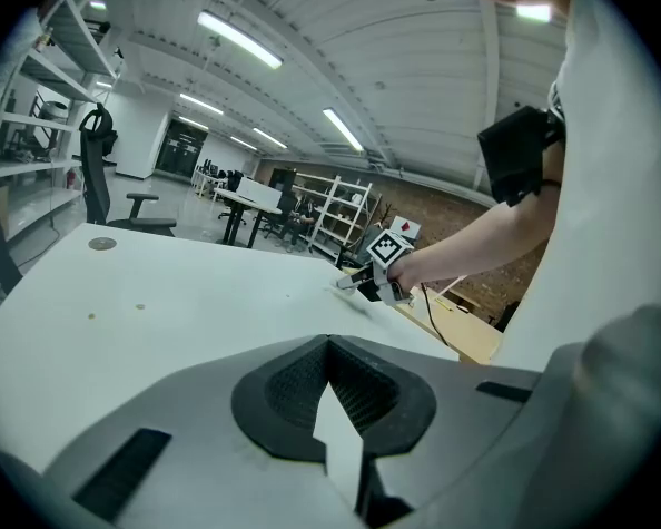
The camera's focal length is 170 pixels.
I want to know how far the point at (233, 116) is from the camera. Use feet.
about 11.2 feet
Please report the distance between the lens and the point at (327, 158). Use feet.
about 14.9 feet
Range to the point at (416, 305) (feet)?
about 1.9 feet
